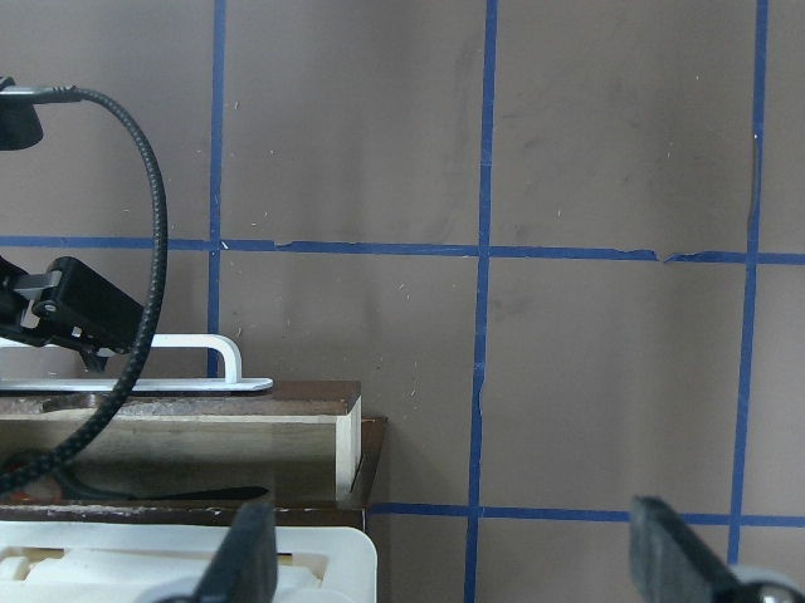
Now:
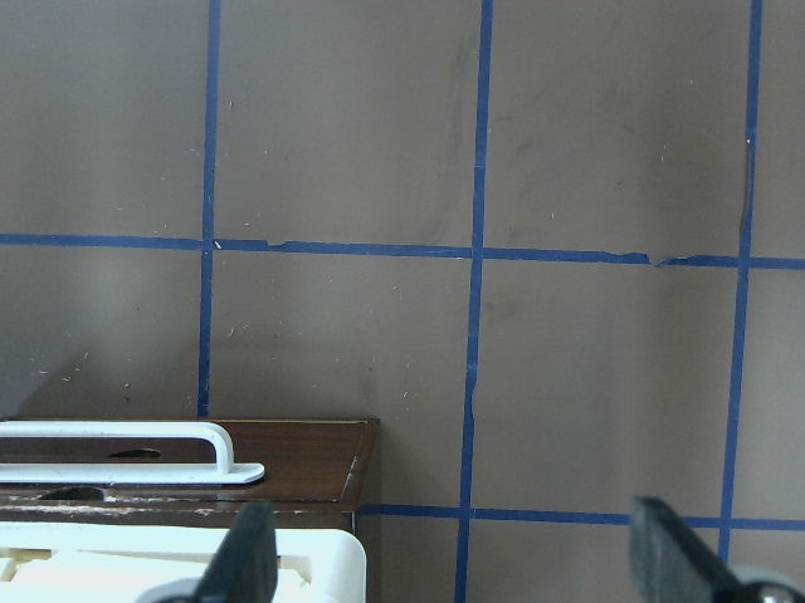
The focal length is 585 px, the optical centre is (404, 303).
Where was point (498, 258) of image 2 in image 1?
[505, 256]
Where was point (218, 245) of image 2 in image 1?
[225, 245]
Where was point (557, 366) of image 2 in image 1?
[565, 363]
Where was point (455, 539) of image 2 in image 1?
[464, 537]
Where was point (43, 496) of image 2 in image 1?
[55, 496]
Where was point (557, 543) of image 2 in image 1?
[567, 541]
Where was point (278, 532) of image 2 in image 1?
[285, 530]
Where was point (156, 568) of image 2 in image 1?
[168, 566]
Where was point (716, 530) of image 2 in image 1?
[726, 528]
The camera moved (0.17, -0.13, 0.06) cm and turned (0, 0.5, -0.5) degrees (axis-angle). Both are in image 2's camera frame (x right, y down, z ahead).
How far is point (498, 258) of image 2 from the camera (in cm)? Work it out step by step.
In image 1: (505, 256)
Lens distortion: small
Corrected for the turn = (505, 256) rotated by (0, -0.5, 0.5) degrees = (500, 257)
Parallax in x = 500 − 498 = 2 px, too small to triangulate
Depth ≈ 52.6 cm
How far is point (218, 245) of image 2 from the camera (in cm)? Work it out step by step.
In image 1: (225, 245)
Lens distortion: small
Corrected for the turn = (225, 245) rotated by (0, -0.5, 0.5) degrees = (220, 243)
Parallax in x = 220 − 218 = 2 px, too small to triangulate
Depth ≈ 52.9 cm
